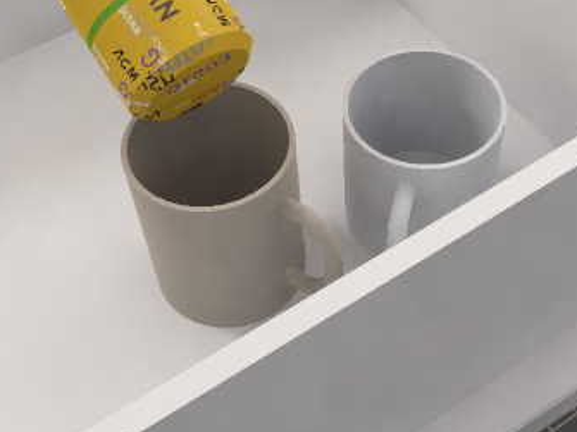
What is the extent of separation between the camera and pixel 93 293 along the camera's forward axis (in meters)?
0.601

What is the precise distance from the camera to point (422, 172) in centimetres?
52.7

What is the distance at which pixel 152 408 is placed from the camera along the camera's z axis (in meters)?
0.369

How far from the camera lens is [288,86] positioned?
0.693m

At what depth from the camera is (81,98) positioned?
0.696m

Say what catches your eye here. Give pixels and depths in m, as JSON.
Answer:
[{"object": "mug", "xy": [417, 128], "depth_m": 0.629}]

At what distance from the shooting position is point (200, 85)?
508mm
